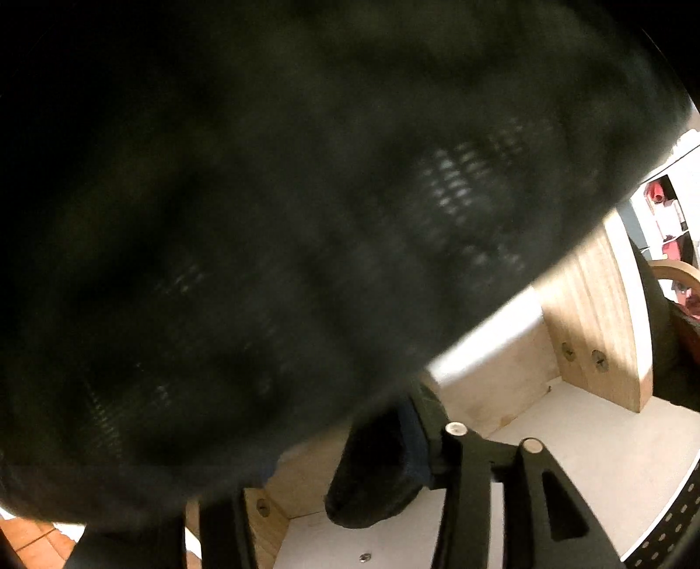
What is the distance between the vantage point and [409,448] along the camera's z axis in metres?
0.08

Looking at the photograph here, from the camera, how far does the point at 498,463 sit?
6.1cm

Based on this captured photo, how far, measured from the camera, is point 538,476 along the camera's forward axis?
0.05 meters

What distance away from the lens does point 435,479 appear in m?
0.06

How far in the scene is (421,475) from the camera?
0.218 feet

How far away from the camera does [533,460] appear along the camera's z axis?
55 millimetres

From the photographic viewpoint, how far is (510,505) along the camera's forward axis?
0.160 feet
